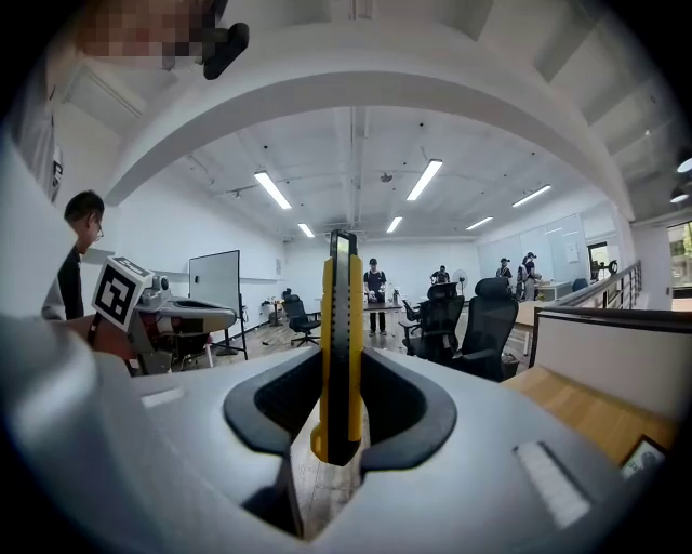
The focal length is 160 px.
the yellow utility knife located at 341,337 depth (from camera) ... 0.1 metres
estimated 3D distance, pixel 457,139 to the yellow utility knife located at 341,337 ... 4.1 metres
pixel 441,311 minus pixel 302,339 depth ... -1.7 metres
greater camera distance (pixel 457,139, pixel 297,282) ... pixel 297,282
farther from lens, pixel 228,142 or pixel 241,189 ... pixel 241,189
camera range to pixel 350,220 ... 5.6 metres
